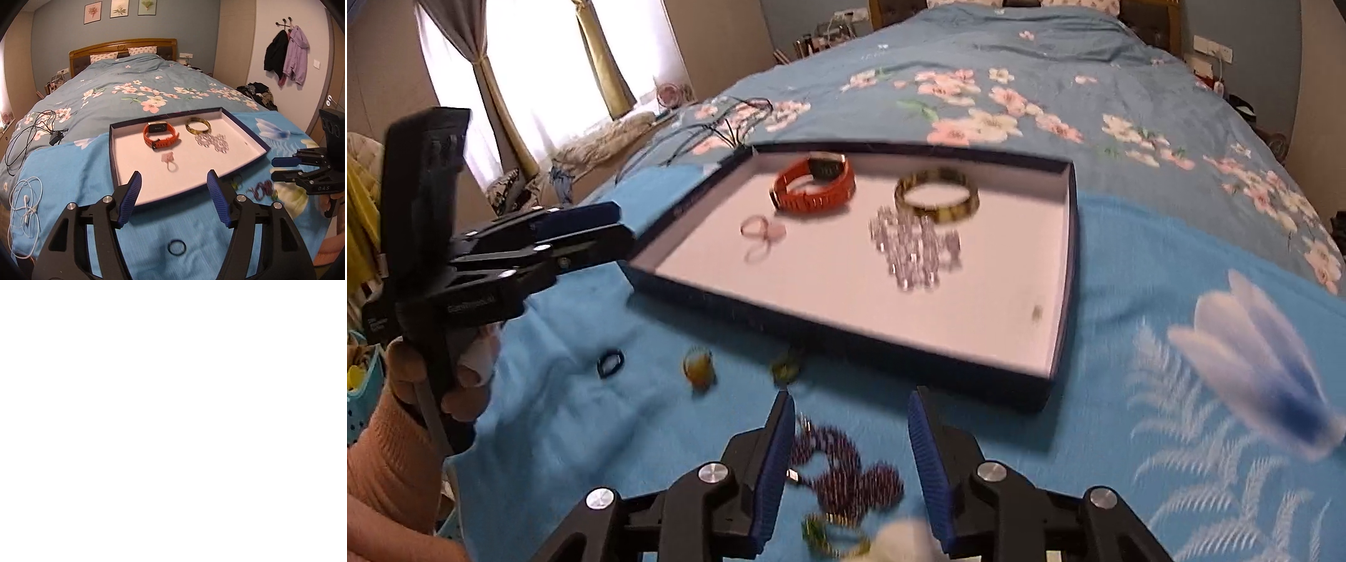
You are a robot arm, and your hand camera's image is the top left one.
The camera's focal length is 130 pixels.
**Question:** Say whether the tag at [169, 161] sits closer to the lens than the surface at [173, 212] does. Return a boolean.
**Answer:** false

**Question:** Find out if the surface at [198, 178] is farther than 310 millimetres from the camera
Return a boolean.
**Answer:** false

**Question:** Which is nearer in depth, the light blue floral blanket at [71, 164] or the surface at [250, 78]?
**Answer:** the light blue floral blanket at [71, 164]

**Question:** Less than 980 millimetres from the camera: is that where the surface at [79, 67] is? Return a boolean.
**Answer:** false

